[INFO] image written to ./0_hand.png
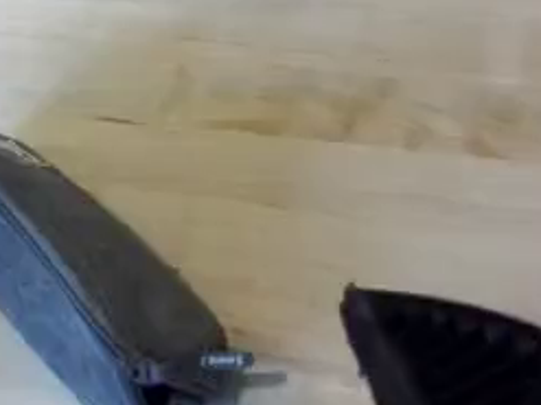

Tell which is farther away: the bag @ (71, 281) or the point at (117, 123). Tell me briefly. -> I think the point at (117, 123).
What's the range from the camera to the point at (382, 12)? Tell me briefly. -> Estimated at 20.4 inches.
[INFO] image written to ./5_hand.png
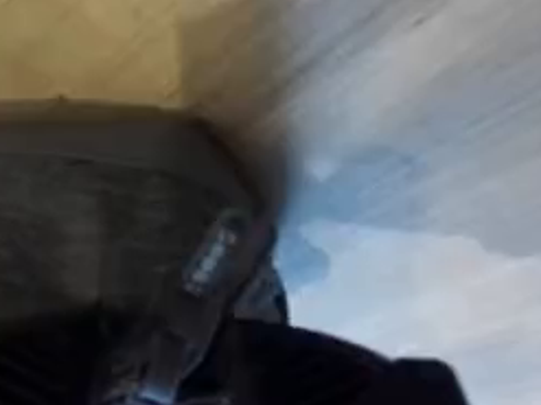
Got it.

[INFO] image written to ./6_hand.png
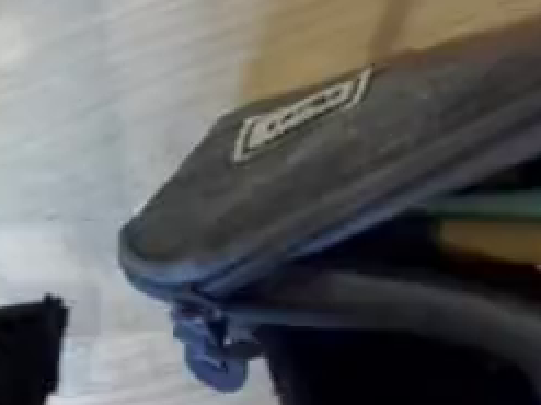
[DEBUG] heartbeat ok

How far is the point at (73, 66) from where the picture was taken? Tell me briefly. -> About 11.1 inches from the camera.
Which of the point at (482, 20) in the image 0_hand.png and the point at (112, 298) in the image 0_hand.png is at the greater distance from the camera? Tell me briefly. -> Looks like the point at (482, 20) in the image 0_hand.png.
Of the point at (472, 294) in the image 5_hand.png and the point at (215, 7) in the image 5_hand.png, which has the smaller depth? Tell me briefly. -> Pretty sure it's the point at (215, 7) in the image 5_hand.png.
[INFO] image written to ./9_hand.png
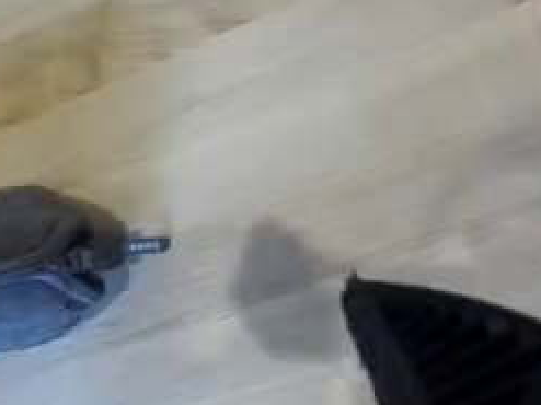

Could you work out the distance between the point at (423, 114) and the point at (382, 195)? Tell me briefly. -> That's roughly 1.7 inches.
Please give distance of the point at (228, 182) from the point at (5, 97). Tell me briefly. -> ~5.7 inches
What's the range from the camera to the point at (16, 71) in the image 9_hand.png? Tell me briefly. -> The point at (16, 71) in the image 9_hand.png sits about 17.7 inches away.
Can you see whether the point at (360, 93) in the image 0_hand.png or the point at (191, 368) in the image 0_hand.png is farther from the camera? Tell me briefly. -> I think the point at (360, 93) in the image 0_hand.png.
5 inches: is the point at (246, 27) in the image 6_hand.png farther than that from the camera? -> yes
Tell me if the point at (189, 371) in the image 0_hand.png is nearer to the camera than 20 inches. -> yes
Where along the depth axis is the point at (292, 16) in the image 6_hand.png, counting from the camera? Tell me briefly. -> Roughly 9.8 inches from the viewpoint.
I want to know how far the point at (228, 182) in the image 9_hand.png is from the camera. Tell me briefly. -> 16.5 inches.
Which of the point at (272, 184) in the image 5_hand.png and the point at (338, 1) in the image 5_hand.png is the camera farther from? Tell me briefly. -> The point at (272, 184) in the image 5_hand.png is deeper.
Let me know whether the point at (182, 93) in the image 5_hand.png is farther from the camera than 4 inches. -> yes
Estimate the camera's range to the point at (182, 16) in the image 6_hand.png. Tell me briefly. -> Close to 10.3 inches.
